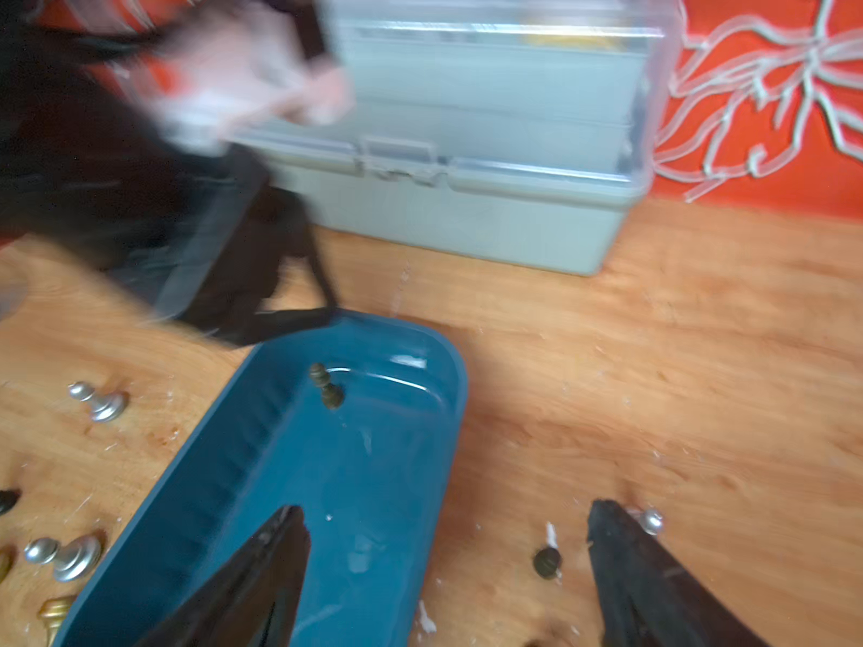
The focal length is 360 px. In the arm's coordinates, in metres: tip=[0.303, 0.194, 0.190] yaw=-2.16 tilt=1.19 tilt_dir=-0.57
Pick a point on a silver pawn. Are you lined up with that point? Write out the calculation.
Silver pawn: pixel (108, 405)
Where the gripper would land, going straight down: (465, 603)
Gap right in the image ≈ -0.310 m
Gap up in the image ≈ 0.129 m
Image right, in the arm's axes = (cos(yaw), sin(yaw)) = (cos(-2.16), sin(-2.16)) = (-0.556, -0.831)
Image up, in the arm's axes = (-sin(yaw), cos(yaw)) = (0.831, -0.556)
Move = gap right × image right + gap up × image up = -0.310 × (-0.556, -0.831) + 0.129 × (0.831, -0.556) = (0.280, 0.186) m
New position = tip + move = (0.303, 0.194) + (0.280, 0.186) = (0.583, 0.380) m
Distance to move = √(0.280² + 0.186²) = 0.336 m
Lined up (within 0.02 m)? 0.336 ≥ 0.02, so no
